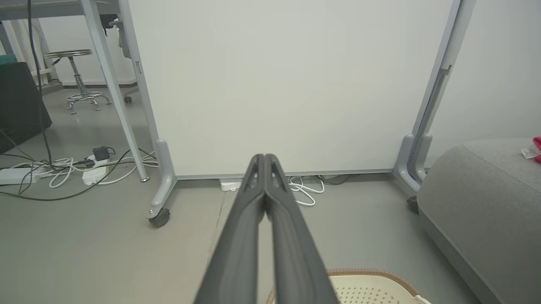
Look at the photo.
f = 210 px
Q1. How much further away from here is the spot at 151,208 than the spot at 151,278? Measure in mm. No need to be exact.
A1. 142 millimetres.

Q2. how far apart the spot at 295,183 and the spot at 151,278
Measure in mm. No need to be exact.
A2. 587 millimetres.

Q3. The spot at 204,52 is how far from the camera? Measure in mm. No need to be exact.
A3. 632 millimetres.

